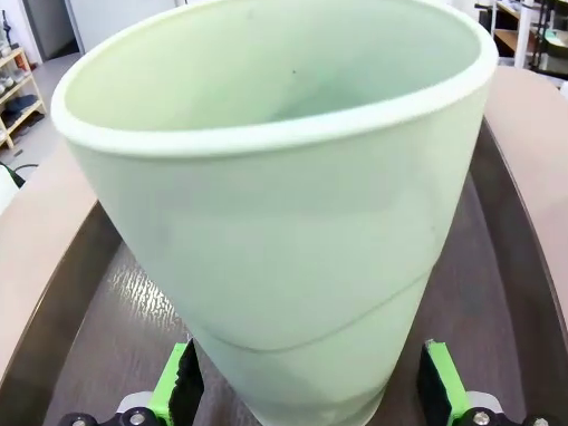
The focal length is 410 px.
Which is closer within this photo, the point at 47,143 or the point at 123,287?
the point at 123,287

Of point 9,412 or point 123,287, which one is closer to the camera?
point 9,412

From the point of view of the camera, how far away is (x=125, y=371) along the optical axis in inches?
7.62

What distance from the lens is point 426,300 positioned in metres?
0.202

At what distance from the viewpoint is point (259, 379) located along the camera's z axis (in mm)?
98

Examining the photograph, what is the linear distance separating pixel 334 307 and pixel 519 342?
0.157 metres

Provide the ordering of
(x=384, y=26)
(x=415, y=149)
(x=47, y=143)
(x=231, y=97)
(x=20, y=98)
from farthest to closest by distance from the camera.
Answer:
1. (x=20, y=98)
2. (x=47, y=143)
3. (x=231, y=97)
4. (x=384, y=26)
5. (x=415, y=149)

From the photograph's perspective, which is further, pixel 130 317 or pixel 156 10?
pixel 156 10

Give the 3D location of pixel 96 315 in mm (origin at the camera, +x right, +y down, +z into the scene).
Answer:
(-115, 61, 224)

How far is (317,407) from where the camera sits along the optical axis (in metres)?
0.112

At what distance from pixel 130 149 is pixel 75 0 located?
4.283 m

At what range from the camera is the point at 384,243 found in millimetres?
60

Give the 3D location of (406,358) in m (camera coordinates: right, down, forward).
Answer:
(0.059, 0.070, 0.180)

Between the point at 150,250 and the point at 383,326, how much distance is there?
52 millimetres

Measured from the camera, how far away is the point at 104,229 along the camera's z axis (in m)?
0.265

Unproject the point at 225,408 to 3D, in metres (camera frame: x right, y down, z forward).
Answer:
(-0.028, 0.092, 0.174)

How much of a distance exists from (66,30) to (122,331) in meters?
5.226

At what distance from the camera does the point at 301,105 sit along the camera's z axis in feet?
0.393

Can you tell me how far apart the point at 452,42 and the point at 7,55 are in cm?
342.4

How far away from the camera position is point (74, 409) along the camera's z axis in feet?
0.585

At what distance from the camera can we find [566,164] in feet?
0.916

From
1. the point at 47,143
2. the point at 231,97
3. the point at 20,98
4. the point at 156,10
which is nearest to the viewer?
the point at 231,97

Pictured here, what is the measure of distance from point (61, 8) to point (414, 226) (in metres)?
5.353
